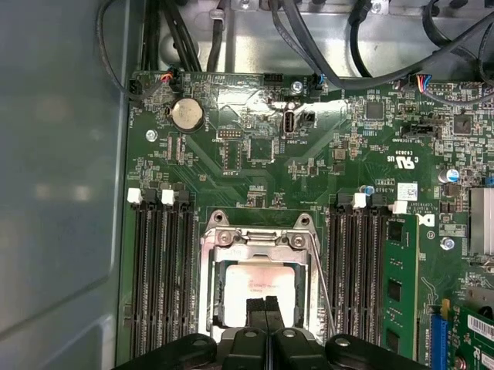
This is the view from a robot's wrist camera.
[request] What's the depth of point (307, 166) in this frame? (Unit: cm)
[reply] around 19.9 centimetres
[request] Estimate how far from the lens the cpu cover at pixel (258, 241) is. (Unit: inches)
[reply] around 7.5 inches
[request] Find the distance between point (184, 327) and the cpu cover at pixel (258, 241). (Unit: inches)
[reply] around 2.9 inches
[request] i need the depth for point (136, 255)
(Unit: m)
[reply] around 0.194 metres
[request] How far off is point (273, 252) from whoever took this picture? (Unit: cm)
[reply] around 19.0 centimetres
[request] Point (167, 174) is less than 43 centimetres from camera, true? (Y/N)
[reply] Y
